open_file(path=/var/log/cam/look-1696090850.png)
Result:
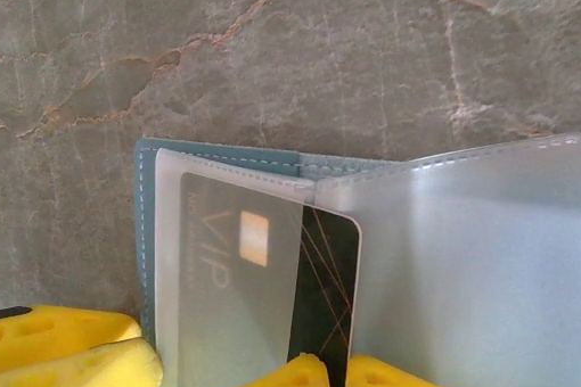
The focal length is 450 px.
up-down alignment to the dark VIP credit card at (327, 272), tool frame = Up: 0.9 inches
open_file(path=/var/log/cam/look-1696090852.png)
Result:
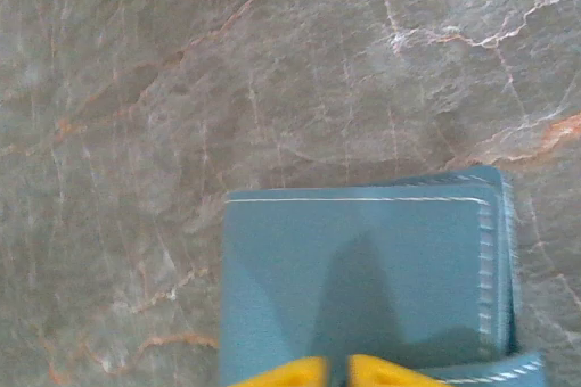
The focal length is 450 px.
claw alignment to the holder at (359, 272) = Right: 0.2 inches, up: 0.6 inches
